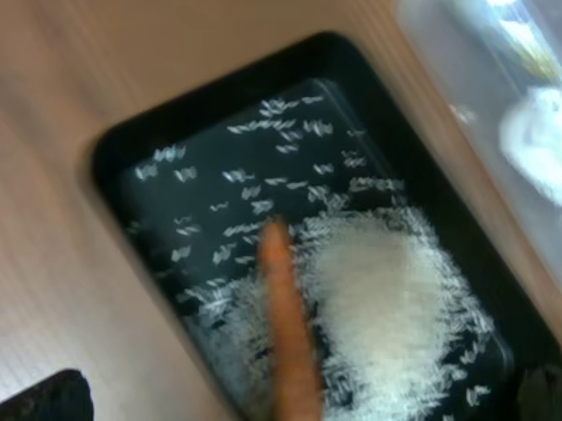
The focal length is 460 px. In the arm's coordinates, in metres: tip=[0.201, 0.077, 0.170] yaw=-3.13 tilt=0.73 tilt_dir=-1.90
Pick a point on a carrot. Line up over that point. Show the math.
Carrot: pixel (297, 382)
Going straight down, the gripper lands at: (210, 354)
Gap right in the image ≈ 0.044 m
Gap up in the image ≈ -0.014 m
Image right, in the arm's axes = (cos(yaw), sin(yaw)) = (cos(-3.13), sin(-3.13)) = (-1.000, -0.012)
Image up, in the arm's axes = (-sin(yaw), cos(yaw)) = (0.012, -1.000)
Move = gap right × image right + gap up × image up = 0.044 × (-1.000, -0.012) + (-0.014) × (0.012, -1.000) = (-0.044, 0.013) m
Goal = tip + move = (0.201, 0.077) + (-0.044, 0.013) = (0.157, 0.090) m
Distance to move = √((-0.044)² + 0.013²) = 0.046 m
Lined up to begin with (within 0.02 m)? 0.046 ≥ 0.02, so no
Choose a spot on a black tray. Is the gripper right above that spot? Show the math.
Black tray: pixel (161, 189)
Going straight down, the gripper lands at: (210, 354)
Gap right in the image ≈ -0.034 m
Gap up in the image ≈ 0.093 m
Image right, in the arm's axes = (cos(yaw), sin(yaw)) = (cos(-3.13), sin(-3.13)) = (-1.000, -0.012)
Image up, in the arm's axes = (-sin(yaw), cos(yaw)) = (0.012, -1.000)
Move = gap right × image right + gap up × image up = -0.034 × (-1.000, -0.012) + 0.093 × (0.012, -1.000) = (0.035, -0.093) m
Goal = tip + move = (0.201, 0.077) + (0.035, -0.093) = (0.236, -0.016) m
Distance to move = √(0.035² + (-0.093)²) = 0.099 m
Lined up (within 0.02 m)? 0.099 ≥ 0.02, so no
